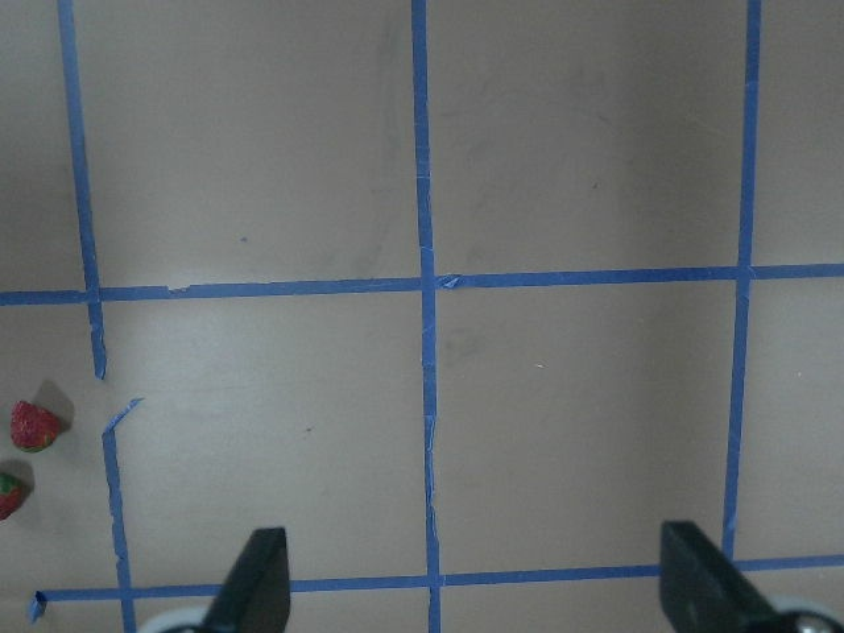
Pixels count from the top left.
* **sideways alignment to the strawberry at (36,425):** 0.288 metres left
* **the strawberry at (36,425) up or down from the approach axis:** down
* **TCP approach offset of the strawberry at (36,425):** 0.264 metres
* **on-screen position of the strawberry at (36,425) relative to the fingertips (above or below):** above
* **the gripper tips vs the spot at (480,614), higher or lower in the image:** higher
